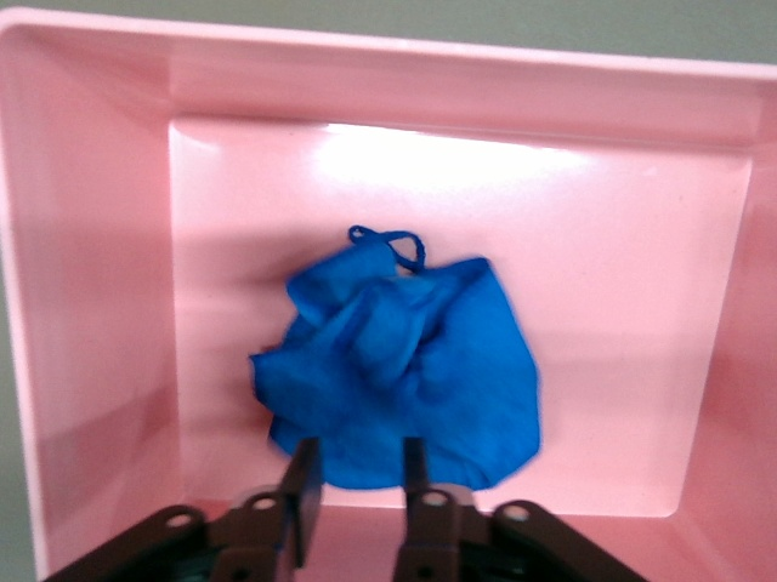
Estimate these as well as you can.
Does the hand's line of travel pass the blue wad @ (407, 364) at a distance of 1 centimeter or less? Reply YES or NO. NO.
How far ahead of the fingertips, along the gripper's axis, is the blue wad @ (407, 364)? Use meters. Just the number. 0.076
